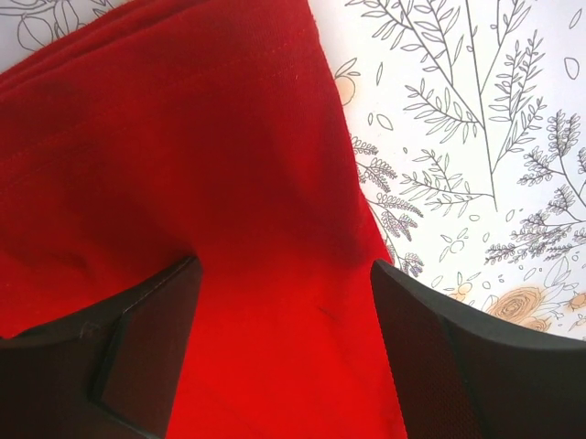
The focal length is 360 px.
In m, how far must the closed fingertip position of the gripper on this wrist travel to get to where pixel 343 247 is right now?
0.028

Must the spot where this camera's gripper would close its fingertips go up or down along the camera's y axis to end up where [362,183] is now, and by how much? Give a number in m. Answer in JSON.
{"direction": "up", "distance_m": 0.034}

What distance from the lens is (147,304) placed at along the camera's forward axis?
96mm

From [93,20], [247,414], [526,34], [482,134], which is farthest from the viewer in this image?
[247,414]

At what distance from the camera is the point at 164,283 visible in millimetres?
111

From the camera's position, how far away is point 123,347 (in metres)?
0.081

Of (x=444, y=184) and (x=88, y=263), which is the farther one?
(x=444, y=184)

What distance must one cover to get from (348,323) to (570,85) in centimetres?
13.9

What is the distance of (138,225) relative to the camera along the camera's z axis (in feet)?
0.430

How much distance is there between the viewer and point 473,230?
17.7cm

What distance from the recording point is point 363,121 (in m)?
0.131

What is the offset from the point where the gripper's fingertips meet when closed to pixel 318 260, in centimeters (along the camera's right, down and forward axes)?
(1.6, -0.2, 0.9)

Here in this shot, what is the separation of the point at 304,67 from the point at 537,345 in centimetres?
9.3

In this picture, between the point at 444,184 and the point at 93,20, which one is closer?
the point at 93,20

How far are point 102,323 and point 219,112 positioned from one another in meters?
0.070

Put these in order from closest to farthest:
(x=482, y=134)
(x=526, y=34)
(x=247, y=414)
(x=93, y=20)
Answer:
(x=93, y=20) → (x=526, y=34) → (x=482, y=134) → (x=247, y=414)

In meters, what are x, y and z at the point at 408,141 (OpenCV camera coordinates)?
(0.048, -0.032, 0.140)

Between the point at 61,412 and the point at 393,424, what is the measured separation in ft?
0.757

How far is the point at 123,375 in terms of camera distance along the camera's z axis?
0.268ft

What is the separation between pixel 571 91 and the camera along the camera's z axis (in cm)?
14.2

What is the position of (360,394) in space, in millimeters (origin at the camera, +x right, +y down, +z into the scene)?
(45, 104, 216)

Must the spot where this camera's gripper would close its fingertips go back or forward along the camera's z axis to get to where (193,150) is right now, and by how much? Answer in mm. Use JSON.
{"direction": "back", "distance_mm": 30}

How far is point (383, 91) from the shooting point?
12.7 cm

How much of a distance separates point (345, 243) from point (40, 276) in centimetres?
12.0

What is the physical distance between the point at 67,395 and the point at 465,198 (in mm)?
163

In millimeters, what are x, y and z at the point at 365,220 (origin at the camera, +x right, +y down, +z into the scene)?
(34, -1, 152)

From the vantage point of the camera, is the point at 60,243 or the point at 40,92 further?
the point at 60,243
